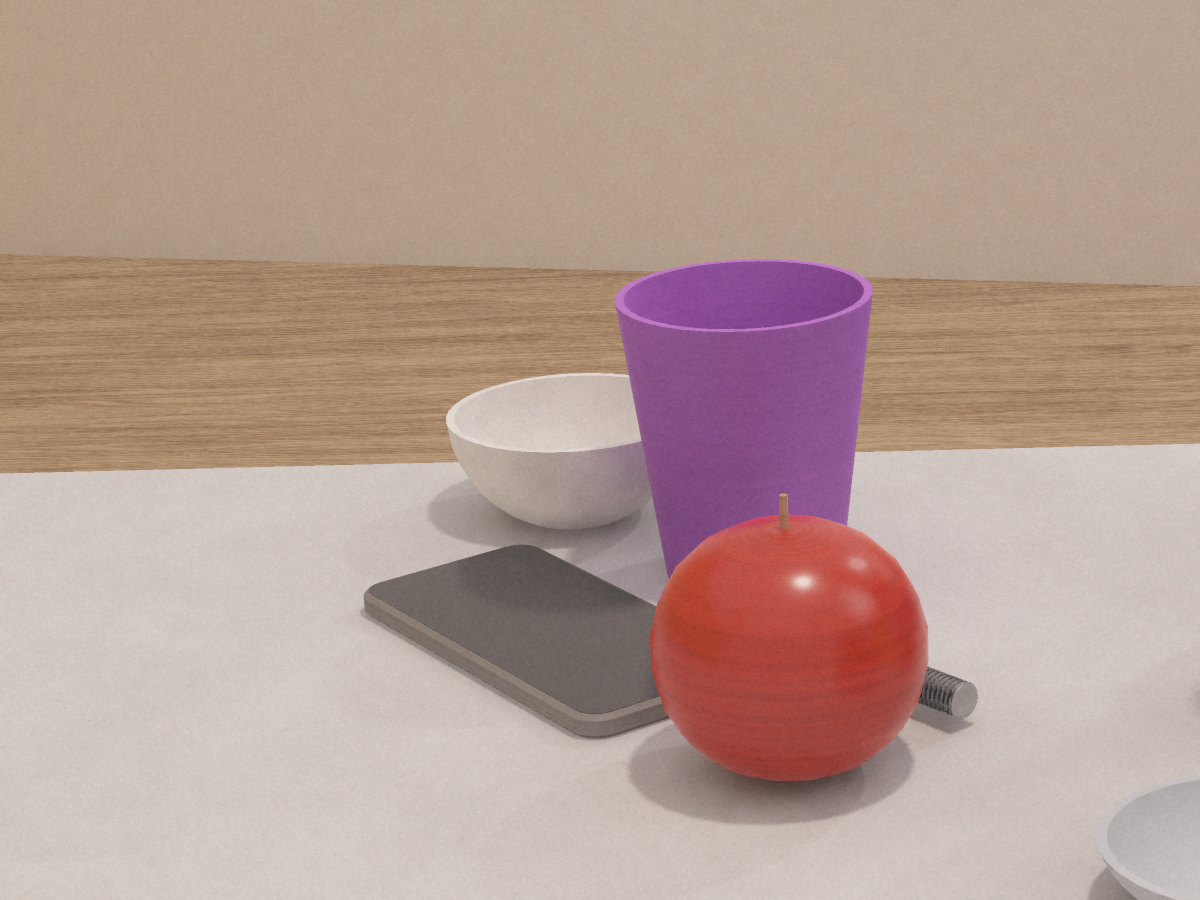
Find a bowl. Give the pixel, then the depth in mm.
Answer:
(554, 424), 1175 mm

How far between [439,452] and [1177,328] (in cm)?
89.4

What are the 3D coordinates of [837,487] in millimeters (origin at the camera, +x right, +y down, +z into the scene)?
(81, 13, 1047)

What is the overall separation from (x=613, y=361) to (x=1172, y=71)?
0.750m

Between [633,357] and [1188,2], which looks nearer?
[633,357]

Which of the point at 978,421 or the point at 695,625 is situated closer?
the point at 695,625

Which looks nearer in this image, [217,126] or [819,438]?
[819,438]

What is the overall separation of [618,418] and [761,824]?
31.1cm

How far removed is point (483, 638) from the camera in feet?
3.317

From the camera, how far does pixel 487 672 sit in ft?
3.252

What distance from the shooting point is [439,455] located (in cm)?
326.1

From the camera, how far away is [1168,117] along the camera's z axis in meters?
3.646

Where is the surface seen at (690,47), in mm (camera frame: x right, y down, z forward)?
(112, -497, 3785)

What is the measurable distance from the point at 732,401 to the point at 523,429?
17.1 centimetres

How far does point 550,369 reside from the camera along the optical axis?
3.528m

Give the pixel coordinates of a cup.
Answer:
(745,391)

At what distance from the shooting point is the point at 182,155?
13.227 ft

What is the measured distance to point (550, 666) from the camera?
3.234ft

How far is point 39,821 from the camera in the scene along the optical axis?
36.07 inches
